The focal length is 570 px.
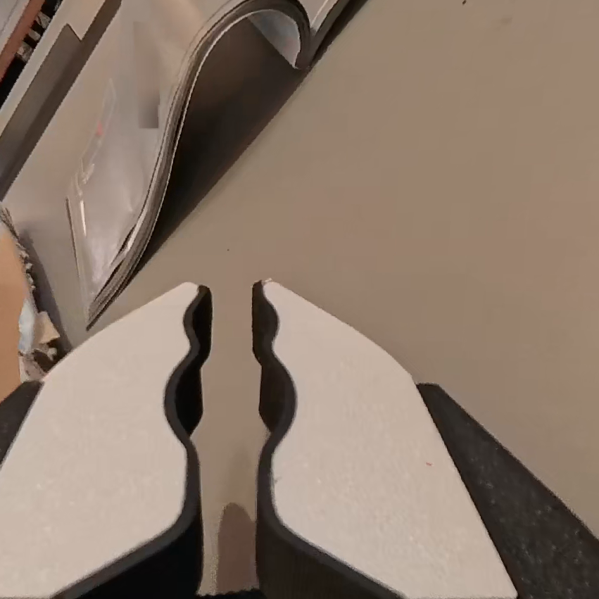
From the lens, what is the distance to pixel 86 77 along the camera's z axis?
41.0cm

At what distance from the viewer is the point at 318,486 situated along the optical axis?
75 mm

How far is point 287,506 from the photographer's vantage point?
0.235 feet

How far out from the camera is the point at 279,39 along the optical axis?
0.753 ft

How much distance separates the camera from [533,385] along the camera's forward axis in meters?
0.123

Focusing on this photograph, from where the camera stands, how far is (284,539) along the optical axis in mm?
67

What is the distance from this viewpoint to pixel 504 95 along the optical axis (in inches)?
6.22

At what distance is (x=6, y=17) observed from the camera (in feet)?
5.195

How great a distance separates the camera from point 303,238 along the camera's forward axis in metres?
0.188
